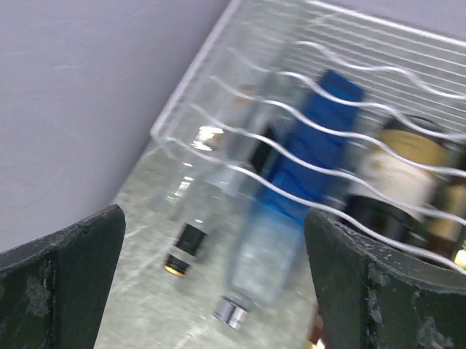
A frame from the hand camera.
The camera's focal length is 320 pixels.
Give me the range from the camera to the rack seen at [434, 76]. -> 31.6 centimeters.
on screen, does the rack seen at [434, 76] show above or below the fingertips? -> Above.
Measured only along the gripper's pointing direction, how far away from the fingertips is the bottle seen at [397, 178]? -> 12.2 centimeters.
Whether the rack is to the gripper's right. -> Yes.
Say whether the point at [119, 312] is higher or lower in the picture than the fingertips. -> Lower.
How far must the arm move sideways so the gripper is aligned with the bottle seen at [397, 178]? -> 18.1 centimeters right.
